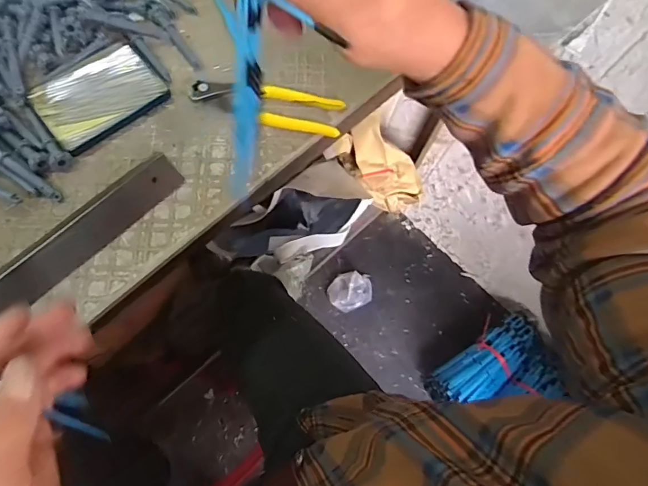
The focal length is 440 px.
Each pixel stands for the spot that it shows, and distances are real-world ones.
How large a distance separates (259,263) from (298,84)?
60.2cm

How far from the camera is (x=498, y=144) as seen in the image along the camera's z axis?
278 millimetres

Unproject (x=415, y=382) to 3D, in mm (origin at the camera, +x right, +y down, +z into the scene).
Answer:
(227, 351, 1135)

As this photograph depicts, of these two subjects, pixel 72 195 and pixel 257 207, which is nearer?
pixel 72 195

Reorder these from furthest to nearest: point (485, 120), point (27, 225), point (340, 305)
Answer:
1. point (340, 305)
2. point (27, 225)
3. point (485, 120)

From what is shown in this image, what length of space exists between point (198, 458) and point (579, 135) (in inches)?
40.53

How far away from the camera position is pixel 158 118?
0.47 metres

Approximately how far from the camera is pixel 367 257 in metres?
1.24

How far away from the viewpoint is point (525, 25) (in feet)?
1.86

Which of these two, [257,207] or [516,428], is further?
[257,207]

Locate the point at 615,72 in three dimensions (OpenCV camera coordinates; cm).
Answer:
(39.8, -23.5, 64.2)

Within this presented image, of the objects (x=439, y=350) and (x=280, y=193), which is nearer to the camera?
(x=280, y=193)

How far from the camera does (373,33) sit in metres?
0.22

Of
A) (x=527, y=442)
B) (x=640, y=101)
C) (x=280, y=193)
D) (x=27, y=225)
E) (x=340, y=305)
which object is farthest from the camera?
(x=340, y=305)

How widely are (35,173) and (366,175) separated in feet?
2.39

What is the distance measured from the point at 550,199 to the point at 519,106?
0.07 metres

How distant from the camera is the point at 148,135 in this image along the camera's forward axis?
0.46 meters

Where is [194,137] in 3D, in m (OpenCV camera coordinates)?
(-0.138, -0.112, 0.464)

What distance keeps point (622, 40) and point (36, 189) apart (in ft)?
2.40

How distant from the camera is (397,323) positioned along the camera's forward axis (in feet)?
3.86

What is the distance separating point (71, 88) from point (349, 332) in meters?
0.87

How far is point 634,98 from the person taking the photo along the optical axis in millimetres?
647

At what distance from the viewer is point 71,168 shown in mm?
436
